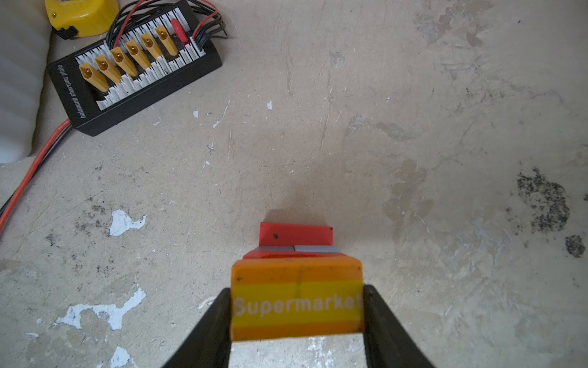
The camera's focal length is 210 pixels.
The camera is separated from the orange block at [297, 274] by 3.5 inches.
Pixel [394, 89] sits 8.4 inches from the camera.
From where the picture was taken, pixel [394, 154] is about 7.9 inches away.
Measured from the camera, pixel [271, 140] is 7.8 inches away.
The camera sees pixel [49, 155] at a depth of 7.3 inches.
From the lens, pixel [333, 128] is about 8.0 inches away.
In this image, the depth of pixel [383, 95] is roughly 8.3 inches.
